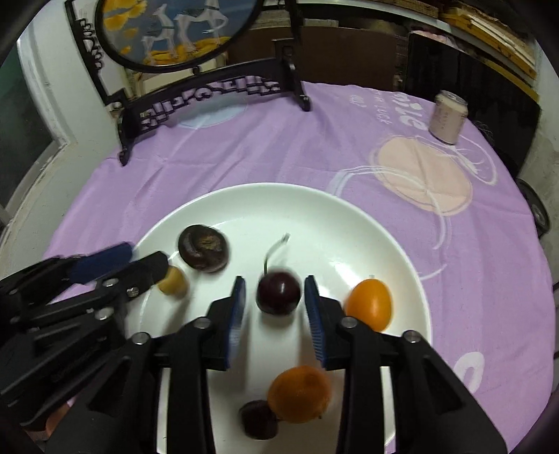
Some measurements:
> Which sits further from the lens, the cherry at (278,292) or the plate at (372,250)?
The plate.
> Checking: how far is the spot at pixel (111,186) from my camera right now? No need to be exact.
Roughly 12 inches.
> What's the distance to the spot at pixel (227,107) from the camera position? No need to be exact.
Roughly 15 inches.
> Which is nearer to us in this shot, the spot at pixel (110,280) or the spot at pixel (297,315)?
The spot at pixel (110,280).
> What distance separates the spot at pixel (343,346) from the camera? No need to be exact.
Roughly 3 inches.
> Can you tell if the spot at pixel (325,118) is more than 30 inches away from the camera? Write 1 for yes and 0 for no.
0
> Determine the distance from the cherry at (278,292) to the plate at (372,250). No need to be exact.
Roughly 4 inches.
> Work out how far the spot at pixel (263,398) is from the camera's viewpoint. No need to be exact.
Roughly 5 inches.
